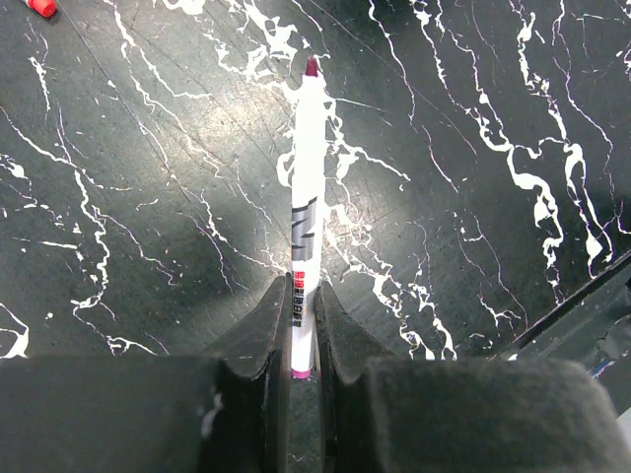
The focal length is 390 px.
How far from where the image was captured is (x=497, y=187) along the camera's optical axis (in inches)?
11.03

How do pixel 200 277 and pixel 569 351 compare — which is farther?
pixel 569 351

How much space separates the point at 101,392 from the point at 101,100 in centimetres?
22.3

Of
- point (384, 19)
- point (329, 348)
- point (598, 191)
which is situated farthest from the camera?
point (598, 191)

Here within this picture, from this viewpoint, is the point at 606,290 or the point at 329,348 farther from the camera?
the point at 606,290

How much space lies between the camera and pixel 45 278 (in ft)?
0.708

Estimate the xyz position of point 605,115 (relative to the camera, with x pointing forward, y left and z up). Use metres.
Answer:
(0.296, -0.230, 0.095)

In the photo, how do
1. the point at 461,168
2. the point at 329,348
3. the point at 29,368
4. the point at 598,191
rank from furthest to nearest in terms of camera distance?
the point at 598,191 → the point at 461,168 → the point at 329,348 → the point at 29,368

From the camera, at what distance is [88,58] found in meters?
0.208

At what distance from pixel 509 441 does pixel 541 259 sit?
31.5 cm

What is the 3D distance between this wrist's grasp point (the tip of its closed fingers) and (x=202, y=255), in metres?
0.107

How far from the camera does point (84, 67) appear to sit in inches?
8.19

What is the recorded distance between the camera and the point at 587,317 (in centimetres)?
31.7

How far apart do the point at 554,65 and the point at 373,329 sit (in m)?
0.233

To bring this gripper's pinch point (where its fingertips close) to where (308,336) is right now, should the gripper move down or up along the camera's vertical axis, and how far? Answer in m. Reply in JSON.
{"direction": "down", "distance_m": 0.019}

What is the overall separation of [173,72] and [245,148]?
5.8 centimetres

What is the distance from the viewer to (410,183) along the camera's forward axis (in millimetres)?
263

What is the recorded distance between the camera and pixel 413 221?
0.267 metres

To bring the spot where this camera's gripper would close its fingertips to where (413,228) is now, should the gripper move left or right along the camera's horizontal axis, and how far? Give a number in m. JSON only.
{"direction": "right", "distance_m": 0.074}

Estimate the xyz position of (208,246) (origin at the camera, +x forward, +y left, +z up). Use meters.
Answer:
(0.236, 0.061, -0.005)

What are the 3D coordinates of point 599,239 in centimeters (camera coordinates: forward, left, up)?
(30.9, -23.6, -0.1)

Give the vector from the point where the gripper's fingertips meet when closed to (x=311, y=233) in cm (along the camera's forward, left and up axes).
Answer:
(-2.9, -0.3, 2.1)

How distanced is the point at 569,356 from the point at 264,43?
33.5 cm

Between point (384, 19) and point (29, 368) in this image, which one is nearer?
point (29, 368)

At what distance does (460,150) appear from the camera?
10.60 inches

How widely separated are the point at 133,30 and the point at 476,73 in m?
0.220

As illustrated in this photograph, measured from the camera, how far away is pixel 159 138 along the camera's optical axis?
22.2 cm
